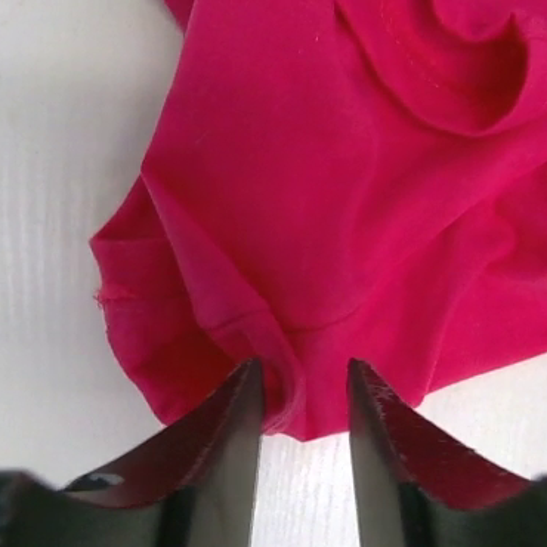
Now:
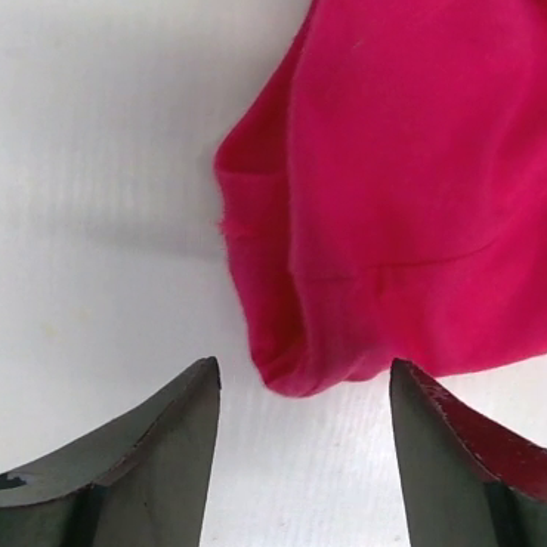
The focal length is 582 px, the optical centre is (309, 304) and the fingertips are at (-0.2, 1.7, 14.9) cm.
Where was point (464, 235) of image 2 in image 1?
[331, 303]
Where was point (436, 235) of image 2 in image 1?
[302, 304]
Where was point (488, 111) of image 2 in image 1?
[340, 191]
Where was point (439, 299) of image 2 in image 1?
[314, 364]
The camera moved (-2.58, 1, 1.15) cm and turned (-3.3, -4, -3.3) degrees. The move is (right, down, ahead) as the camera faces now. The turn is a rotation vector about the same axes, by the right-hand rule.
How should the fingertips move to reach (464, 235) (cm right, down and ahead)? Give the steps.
In image 1: (331, 303)
Lens distortion: small
With the camera's turn undone = (331, 303) rotated by (3.3, 4, 3.3) degrees = (373, 272)
Shift in x = 373 - 464 = -91 px
Pixels from centre = 373 - 309 = 64 px
Depth = (focal length × move right - pixels from centre × move ahead) / shift = (582 × (-2.58) - 64 × 1.15) / (-91) = (-1501.56 - 73.6) / (-91) = -1575.16 / (-91) = 17.3 cm
Right of the camera = (x - centre x) × depth / focal length = (464 - 309) × 17.3 / 582 = 4.6 cm
Down from the camera = (y - centre y) × depth / focal length = (235 - 304) × 17.3 / 582 = -2.1 cm
Offset = (right, down, depth) - fingertips = (4.6, -2.1, 17.3) - (-0.2, 1.7, 14.9) = (4.8, -3.8, 2.4) cm
Would closing now pinch that exact spot? no
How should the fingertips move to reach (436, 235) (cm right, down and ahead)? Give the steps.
In image 1: (302, 304)
Lens distortion: small
With the camera's turn undone = (302, 304) rotated by (3.3, 4, 3.3) degrees = (344, 271)
Shift in x = 344 - 436 = -92 px
Pixels from centre = 344 - 309 = 35 px
Depth = (focal length × move right - pixels from centre × move ahead) / shift = (582 × (-2.58) - 35 × 1.15) / (-92) = (-1501.56 - 40.25) / (-92) = -1541.81 / (-92) = 16.8 cm
Right of the camera = (x - centre x) × depth / focal length = (436 - 309) × 16.8 / 582 = 3.7 cm
Down from the camera = (y - centre y) × depth / focal length = (235 - 304) × 16.8 / 582 = -2.0 cm
Offset = (right, down, depth) - fingertips = (3.7, -2.0, 16.8) - (-0.2, 1.7, 14.9) = (3.9, -3.7, 1.9) cm
Would closing now pinch that exact spot? no
